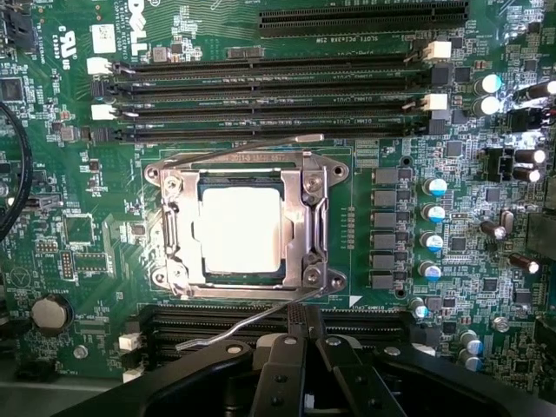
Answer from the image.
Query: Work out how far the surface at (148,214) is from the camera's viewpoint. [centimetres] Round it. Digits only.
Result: 18
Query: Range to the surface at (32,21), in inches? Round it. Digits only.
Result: 7
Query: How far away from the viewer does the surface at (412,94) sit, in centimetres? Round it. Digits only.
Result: 16
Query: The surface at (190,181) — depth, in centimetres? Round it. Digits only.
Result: 17
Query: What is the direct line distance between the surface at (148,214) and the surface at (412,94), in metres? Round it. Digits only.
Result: 0.14
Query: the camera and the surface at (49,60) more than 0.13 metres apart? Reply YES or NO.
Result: YES
